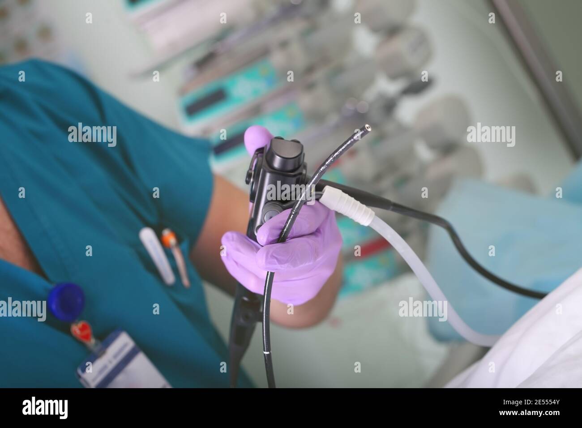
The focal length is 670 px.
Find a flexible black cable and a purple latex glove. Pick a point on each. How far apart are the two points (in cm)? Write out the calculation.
Flexible black cable: at (283, 238), depth ≈ 56.7 cm
Purple latex glove: at (288, 255), depth ≈ 56.4 cm
Gap across the image ≈ 1.5 cm
Depth gap = 56.7 - 56.4 = 0.3 cm
Distance = √(gap across the image² + depth gap²) = √(1.5² + 0.3²) = 1.5 cm
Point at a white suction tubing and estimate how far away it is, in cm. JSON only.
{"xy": [405, 252], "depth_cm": 61.9}
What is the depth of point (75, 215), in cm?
77.9
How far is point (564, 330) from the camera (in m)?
0.609
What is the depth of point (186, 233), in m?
0.873
